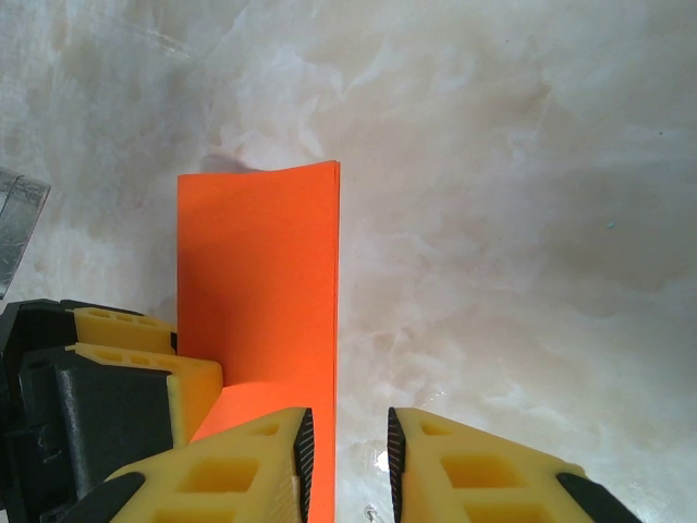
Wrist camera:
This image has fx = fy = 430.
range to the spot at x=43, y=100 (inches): 14.7
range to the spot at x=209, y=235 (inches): 8.1
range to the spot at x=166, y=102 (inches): 9.7
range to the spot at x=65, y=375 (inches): 5.6
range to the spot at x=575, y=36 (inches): 4.6
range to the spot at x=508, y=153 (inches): 5.0
